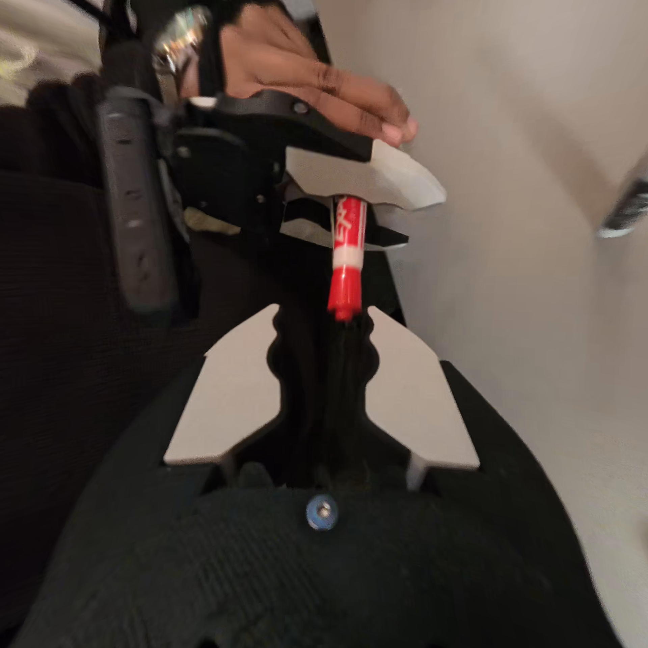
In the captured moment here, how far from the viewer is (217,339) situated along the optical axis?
0.263 metres

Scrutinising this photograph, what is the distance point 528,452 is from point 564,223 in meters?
0.179

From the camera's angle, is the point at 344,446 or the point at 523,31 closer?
the point at 523,31

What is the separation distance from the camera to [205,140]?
5.00 inches

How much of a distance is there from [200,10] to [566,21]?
0.226m

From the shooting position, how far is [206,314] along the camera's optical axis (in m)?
0.264

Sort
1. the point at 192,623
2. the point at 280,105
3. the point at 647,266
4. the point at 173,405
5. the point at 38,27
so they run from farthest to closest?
the point at 38,27
the point at 647,266
the point at 280,105
the point at 173,405
the point at 192,623

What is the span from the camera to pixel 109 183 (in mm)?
124

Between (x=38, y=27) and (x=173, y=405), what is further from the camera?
(x=38, y=27)

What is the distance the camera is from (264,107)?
11.5 centimetres

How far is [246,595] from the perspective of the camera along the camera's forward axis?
0.041 metres

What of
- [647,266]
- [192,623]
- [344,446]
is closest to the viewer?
[192,623]

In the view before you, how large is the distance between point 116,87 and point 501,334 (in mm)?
273

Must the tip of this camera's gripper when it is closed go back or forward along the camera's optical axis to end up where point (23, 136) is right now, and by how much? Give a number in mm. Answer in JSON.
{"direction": "forward", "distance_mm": 96}

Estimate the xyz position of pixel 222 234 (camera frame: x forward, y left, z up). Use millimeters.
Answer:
(289, 108, 95)

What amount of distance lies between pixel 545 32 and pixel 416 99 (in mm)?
84

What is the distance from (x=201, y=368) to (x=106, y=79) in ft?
0.861

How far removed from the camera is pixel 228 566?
0.044m

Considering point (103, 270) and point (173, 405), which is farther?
point (103, 270)

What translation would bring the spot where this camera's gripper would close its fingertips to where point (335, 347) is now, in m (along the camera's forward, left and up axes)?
(0.191, -0.014, -0.036)

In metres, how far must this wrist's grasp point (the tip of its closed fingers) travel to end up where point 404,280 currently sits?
0.122

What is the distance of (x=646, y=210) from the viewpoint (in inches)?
4.89

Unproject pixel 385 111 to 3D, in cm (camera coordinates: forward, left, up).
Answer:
(14.7, -3.3, 11.5)

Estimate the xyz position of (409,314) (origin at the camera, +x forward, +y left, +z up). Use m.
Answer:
(0.237, -0.075, 0.008)

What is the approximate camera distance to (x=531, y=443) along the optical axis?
0.618ft

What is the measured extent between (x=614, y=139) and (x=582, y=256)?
0.223ft

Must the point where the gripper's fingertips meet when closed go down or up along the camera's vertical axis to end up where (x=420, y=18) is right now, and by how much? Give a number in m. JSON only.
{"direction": "up", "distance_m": 0.245}
